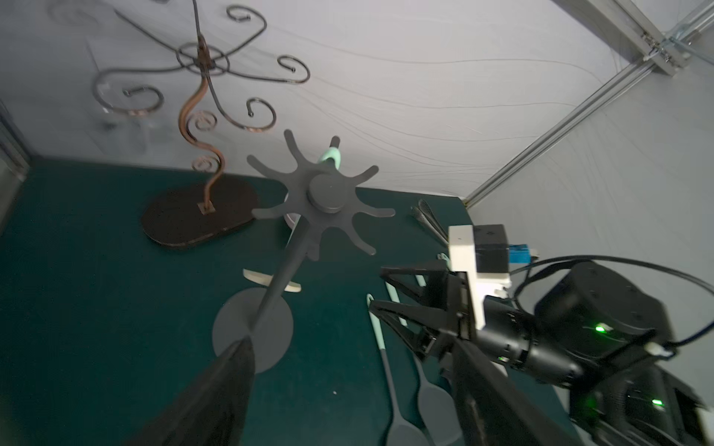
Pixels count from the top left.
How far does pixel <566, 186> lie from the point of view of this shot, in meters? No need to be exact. It's about 0.71 m away.
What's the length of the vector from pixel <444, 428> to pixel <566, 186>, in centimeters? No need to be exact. The distance is about 67 cm.
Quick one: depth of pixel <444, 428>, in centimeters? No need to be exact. 48 cm from the camera.
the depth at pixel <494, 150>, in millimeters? It's 764 mm away.
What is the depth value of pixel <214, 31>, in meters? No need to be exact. Approximately 0.35 m.
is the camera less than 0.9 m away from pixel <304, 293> Yes.
